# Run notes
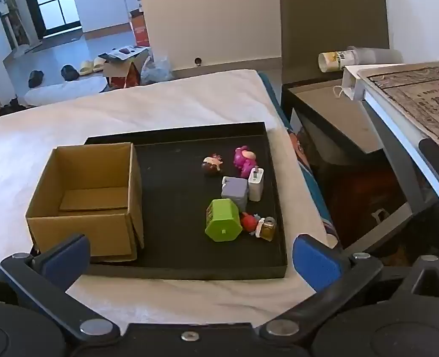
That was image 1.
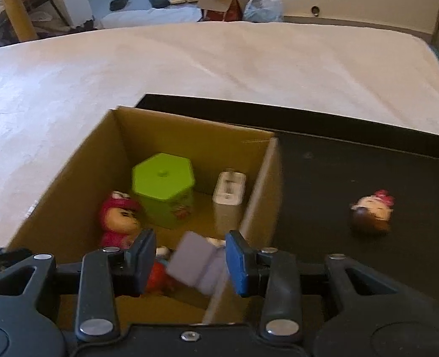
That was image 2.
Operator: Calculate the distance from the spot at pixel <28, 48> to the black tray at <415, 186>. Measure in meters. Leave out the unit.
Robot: 0.771
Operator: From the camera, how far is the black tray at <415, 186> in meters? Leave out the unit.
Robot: 0.270
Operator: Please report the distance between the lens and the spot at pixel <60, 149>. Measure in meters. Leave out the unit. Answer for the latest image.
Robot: 0.356
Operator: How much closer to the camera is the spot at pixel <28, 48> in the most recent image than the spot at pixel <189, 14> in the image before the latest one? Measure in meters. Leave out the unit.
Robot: 0.865
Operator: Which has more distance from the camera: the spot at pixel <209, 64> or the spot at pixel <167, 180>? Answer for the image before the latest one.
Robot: spot at pixel <209, 64>
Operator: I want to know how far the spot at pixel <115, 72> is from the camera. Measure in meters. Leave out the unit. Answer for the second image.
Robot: 0.456
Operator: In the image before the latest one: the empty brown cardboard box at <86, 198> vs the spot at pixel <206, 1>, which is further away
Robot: spot at pixel <206, 1>
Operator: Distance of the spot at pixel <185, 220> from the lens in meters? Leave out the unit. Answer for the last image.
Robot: 0.264
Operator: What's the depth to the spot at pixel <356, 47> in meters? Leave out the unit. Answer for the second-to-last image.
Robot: 0.784
